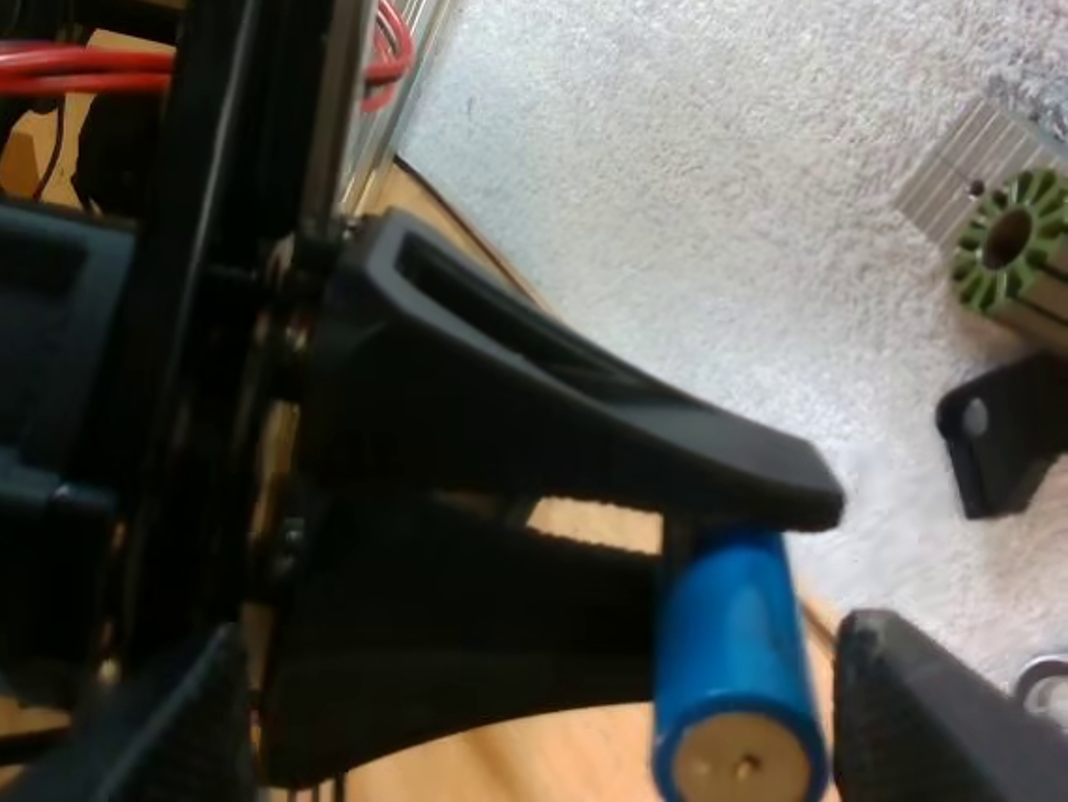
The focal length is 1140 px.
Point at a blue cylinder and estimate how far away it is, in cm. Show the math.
Location: (737, 718)
Edge pixels: (656, 666), (806, 666)
Span in pixels = 806 - 656 = 150 px
Real span ~ 1.8 cm
Depth = focal length * real span / span in pixels = 1140 * 1.8 / 150 = 13.7 cm
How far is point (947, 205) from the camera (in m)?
0.335
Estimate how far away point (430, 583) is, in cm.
15.8
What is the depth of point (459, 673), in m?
0.162
